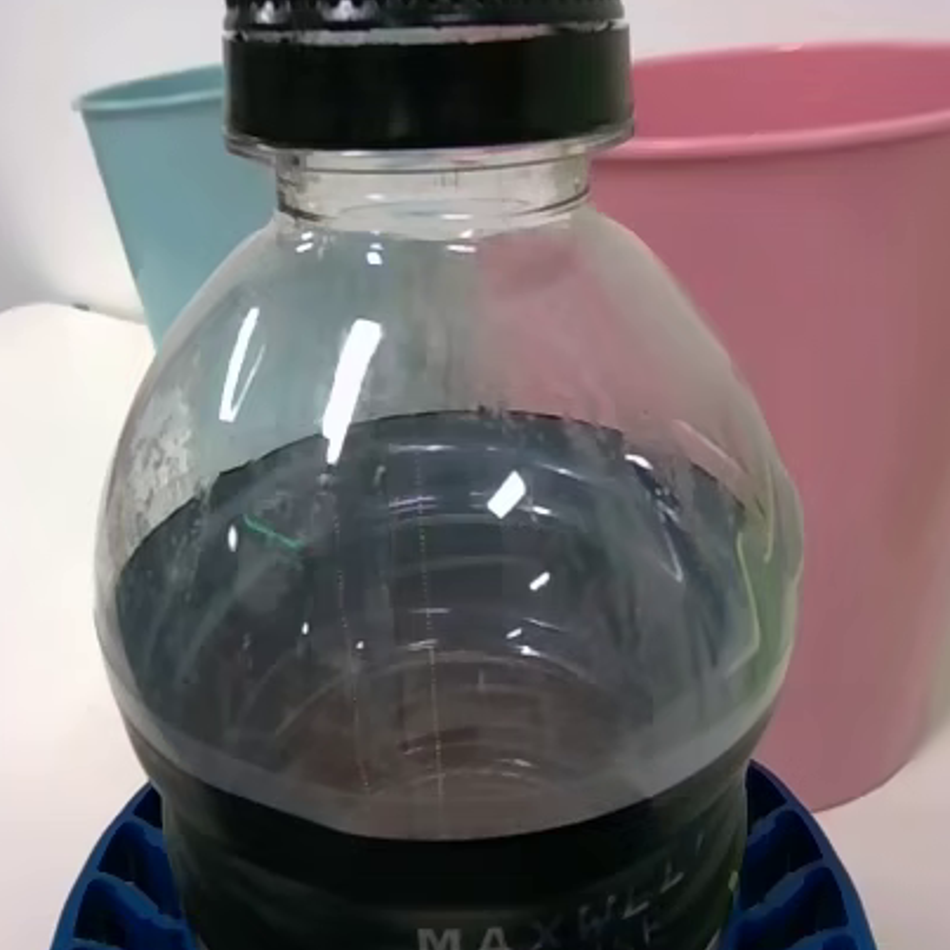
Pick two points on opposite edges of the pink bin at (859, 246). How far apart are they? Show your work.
Physical size ≈ 25.7 cm
Edges: (813, 48), (813, 805)
Size in pixels = 805 - 48 = 757 px
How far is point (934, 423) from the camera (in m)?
0.239
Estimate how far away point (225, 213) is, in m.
0.439
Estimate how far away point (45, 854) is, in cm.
33.0
